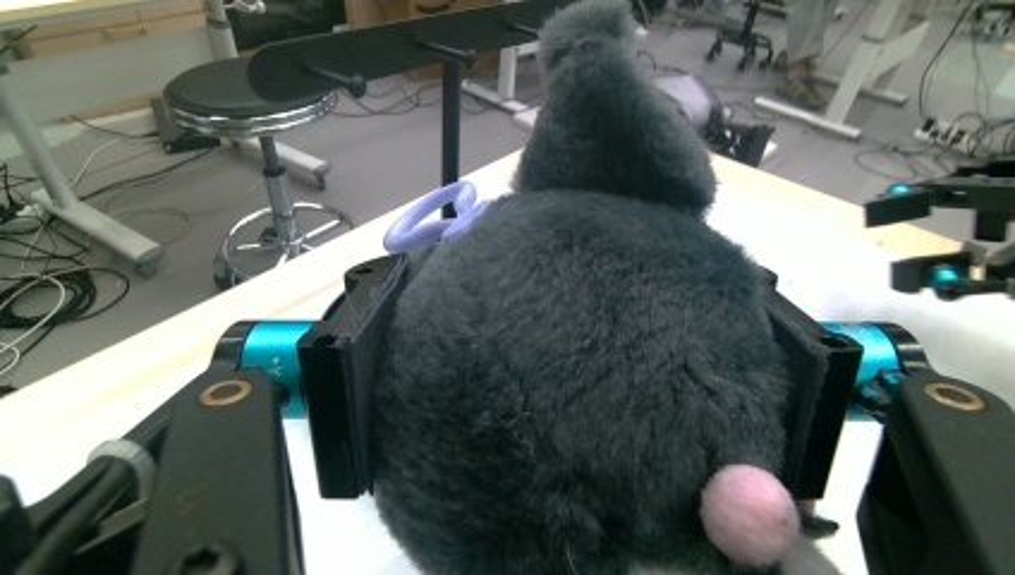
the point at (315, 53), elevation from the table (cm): 19
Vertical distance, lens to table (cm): 26
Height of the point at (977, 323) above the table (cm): 0
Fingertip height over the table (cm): 19
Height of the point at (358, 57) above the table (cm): 19
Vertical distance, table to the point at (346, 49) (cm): 19
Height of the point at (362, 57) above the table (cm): 19
